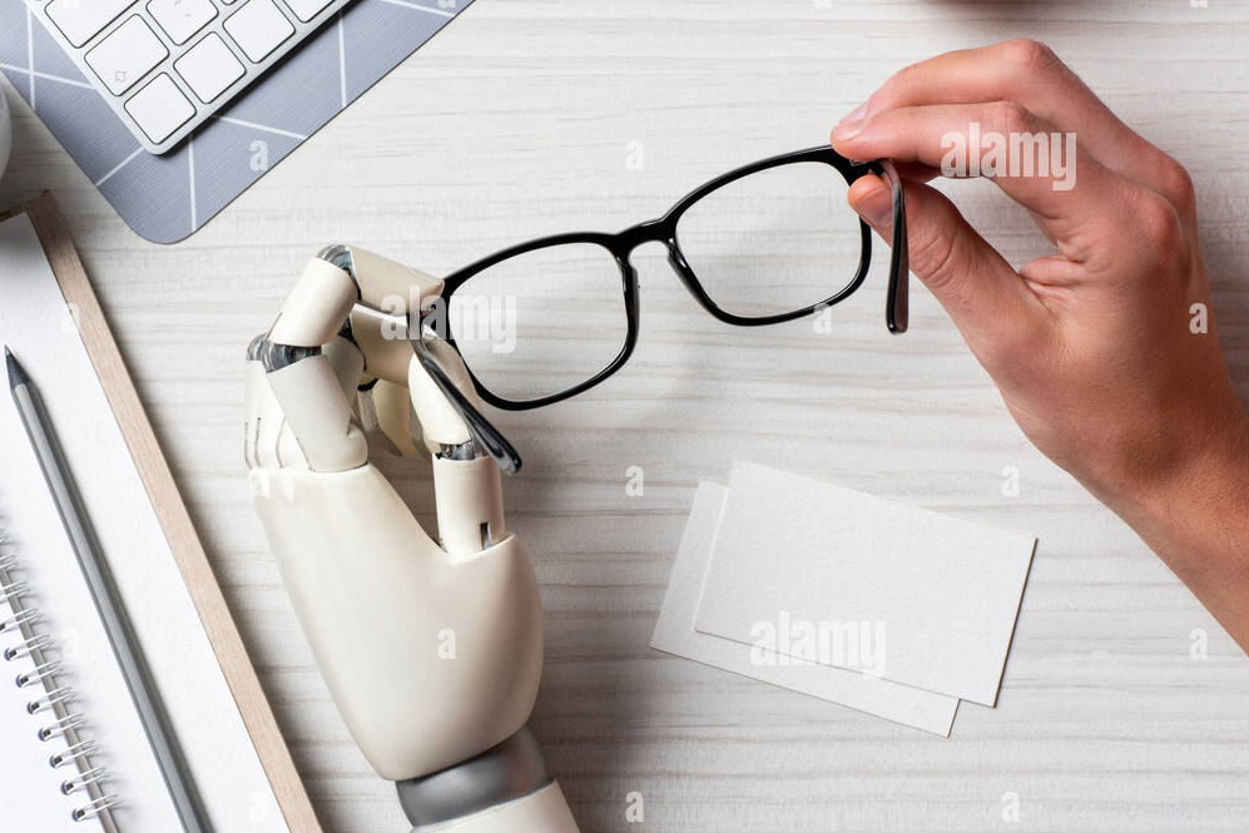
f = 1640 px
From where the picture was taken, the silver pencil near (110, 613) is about 488 millimetres away.
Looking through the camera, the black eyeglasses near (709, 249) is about 506 millimetres away.
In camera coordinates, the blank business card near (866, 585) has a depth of 496 millimetres.
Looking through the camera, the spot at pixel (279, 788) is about 483 millimetres away.
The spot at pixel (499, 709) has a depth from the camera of 446 millimetres.
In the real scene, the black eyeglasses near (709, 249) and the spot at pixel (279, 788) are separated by 208 millimetres, point to point.
